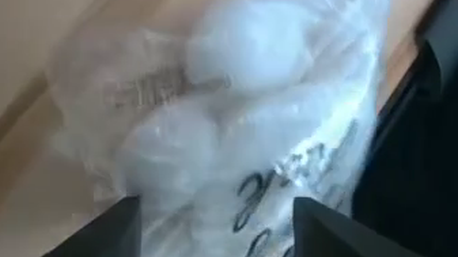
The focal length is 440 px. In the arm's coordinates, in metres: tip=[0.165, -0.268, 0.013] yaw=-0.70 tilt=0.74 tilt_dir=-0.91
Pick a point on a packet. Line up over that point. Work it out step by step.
Packet: pixel (208, 226)
Where the gripper would land: (224, 212)
Gap right in the image ≈ -0.007 m
Gap up in the image ≈ 0.001 m
Image right, in the arm's axes = (cos(yaw), sin(yaw)) = (cos(-0.70), sin(-0.70)) = (0.765, -0.644)
Image up, in the arm's axes = (-sin(yaw), cos(yaw)) = (0.644, 0.765)
Move = gap right · image right + gap up · image up = -0.007 · (0.765, -0.644) + 0.001 · (0.644, 0.765) = (-0.005, 0.005) m
Goal = tip + move = (0.165, -0.268) + (-0.005, 0.005) = (0.160, -0.263) m
Distance to move = √((-0.005)² + 0.005²) = 0.007 m
Lined up before moving (within 0.02 m)? 0.007 < 0.02, so yes
